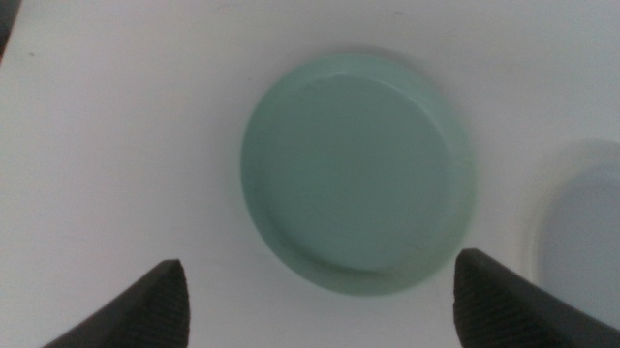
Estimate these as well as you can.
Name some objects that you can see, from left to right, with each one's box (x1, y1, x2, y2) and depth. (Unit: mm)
1. green plate: [241, 55, 474, 295]; 356 mm
2. white plate: [530, 140, 620, 329]; 389 mm

